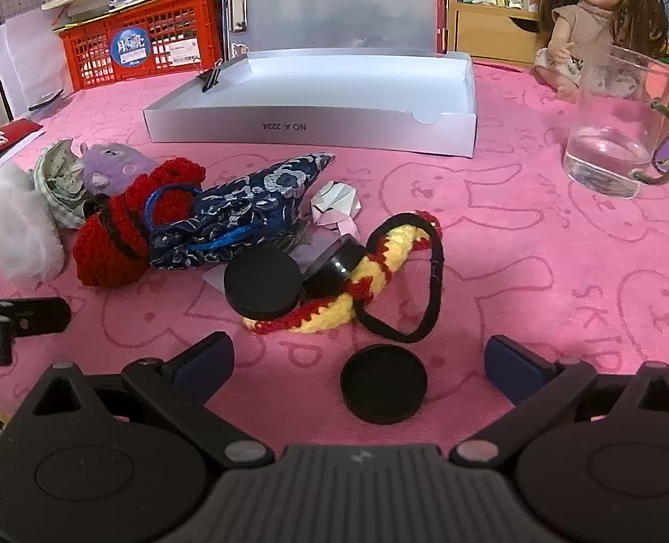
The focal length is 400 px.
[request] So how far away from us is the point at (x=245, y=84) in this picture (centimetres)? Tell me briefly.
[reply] Maybe 44.0 centimetres.
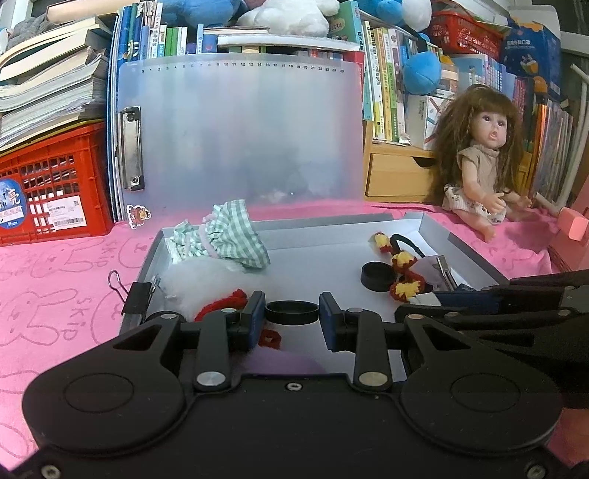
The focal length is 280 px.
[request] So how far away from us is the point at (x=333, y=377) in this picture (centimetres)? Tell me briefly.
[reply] Maybe 6.3 centimetres.
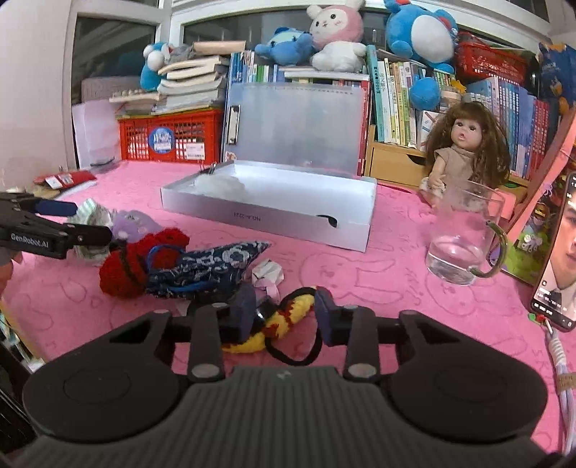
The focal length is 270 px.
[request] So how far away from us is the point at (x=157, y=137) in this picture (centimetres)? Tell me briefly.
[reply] Maybe 68.1 centimetres.
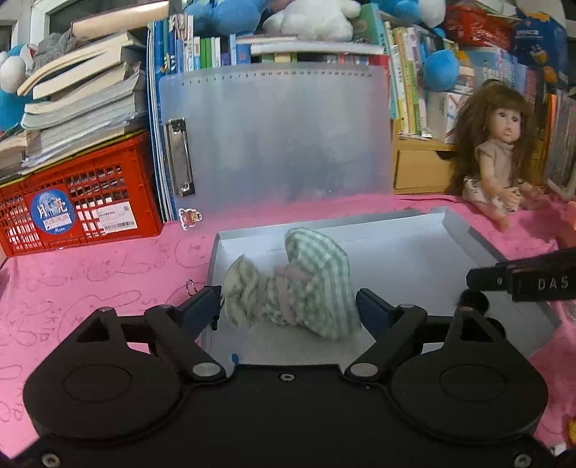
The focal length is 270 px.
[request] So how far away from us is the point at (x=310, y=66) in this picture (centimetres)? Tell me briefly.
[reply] Maybe 31.8 centimetres.
